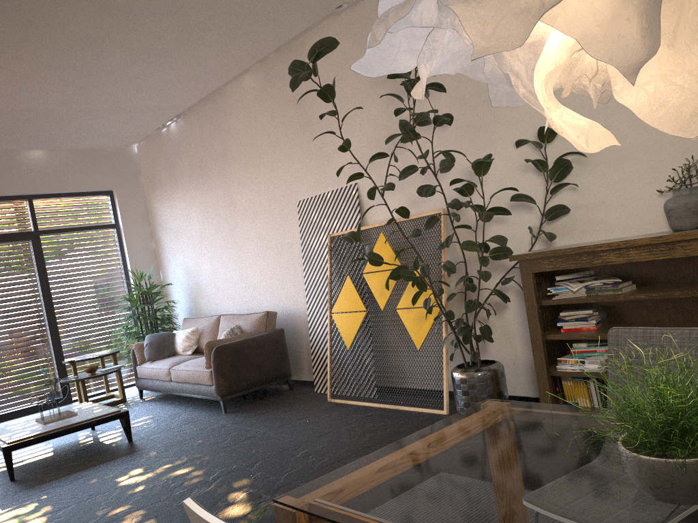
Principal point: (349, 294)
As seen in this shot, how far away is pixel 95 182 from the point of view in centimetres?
868

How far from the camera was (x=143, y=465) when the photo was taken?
15.6 feet

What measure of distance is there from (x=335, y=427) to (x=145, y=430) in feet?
7.12

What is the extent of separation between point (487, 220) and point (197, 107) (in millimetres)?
4912

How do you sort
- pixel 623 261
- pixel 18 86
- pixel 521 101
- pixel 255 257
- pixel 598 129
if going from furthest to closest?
1. pixel 255 257
2. pixel 18 86
3. pixel 623 261
4. pixel 521 101
5. pixel 598 129

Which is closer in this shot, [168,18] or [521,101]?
[521,101]

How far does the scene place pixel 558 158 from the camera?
13.1 feet

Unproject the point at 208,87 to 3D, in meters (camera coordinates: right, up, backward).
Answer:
(-1.52, 2.26, -6.57)

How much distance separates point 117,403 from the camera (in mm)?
7690

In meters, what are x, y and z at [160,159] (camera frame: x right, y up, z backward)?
(-2.68, 1.92, -8.58)

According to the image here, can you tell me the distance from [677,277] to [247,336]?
421cm

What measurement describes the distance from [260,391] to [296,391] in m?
0.55

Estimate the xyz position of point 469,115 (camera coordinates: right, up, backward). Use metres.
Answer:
(0.92, 1.37, -4.61)

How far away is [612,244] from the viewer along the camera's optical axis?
348 centimetres

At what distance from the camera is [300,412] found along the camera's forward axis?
5600mm

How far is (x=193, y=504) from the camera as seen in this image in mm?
1150

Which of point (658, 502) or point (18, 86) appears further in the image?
point (18, 86)

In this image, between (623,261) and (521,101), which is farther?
(623,261)

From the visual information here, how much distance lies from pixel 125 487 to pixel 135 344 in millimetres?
3669

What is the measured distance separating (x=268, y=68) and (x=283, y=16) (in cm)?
137

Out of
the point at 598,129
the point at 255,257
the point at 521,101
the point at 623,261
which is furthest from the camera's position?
the point at 255,257

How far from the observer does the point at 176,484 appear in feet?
13.6

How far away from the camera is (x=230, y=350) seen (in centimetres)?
613
